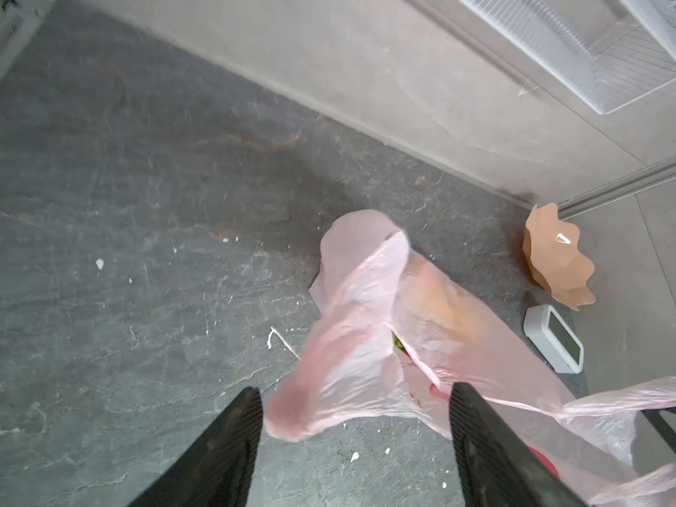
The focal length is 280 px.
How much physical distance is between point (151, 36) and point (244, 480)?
0.556 m

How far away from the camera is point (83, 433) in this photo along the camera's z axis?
0.296 m

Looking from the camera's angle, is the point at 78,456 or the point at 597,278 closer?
the point at 78,456

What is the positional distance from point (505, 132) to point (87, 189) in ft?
2.296

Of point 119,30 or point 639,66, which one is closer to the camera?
point 639,66

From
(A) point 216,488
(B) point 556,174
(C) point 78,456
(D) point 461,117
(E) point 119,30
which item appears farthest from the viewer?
(B) point 556,174

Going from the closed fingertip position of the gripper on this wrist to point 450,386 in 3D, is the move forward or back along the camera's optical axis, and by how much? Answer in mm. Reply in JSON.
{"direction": "forward", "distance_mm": 205}

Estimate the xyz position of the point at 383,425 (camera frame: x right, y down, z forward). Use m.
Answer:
(0.068, 0.232, 0.418)

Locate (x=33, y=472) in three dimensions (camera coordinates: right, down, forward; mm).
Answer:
(-266, 180, 278)

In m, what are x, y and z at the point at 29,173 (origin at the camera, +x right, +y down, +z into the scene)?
(-0.335, -0.083, 0.331)

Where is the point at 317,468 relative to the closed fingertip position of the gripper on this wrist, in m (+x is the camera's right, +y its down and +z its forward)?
(-0.030, 0.203, 0.272)

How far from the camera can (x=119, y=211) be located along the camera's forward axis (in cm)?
35.5

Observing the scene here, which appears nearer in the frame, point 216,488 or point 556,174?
point 216,488

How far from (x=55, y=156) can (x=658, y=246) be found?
3.622 feet

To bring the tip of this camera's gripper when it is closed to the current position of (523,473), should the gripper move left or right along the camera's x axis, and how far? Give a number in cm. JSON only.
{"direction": "right", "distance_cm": 3.3}

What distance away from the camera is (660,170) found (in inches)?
23.79

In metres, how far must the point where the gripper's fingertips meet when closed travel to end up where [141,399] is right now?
0.321

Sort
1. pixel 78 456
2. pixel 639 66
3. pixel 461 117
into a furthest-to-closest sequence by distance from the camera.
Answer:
pixel 461 117, pixel 639 66, pixel 78 456

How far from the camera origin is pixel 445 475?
1.433 ft

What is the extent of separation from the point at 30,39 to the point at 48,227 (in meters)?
0.234

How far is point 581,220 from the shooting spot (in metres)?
0.759

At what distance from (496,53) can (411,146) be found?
8.52 inches

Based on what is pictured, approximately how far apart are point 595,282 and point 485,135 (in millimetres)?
499

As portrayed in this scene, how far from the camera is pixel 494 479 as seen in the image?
0.196 ft

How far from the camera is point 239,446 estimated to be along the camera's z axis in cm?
9.0

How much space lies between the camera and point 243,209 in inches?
16.43

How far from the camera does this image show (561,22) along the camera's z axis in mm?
367
